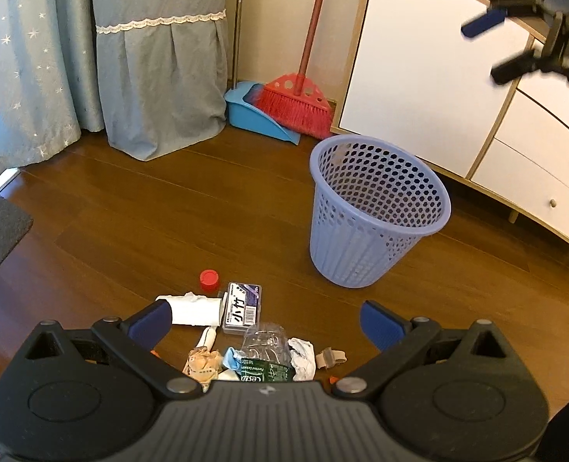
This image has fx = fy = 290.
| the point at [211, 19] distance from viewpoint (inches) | 19 |
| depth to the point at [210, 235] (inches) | 20 |
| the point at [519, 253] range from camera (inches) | 24 |
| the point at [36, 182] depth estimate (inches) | 22 |
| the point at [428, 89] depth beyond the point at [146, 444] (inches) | 17 |
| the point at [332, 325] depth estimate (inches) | 17 |
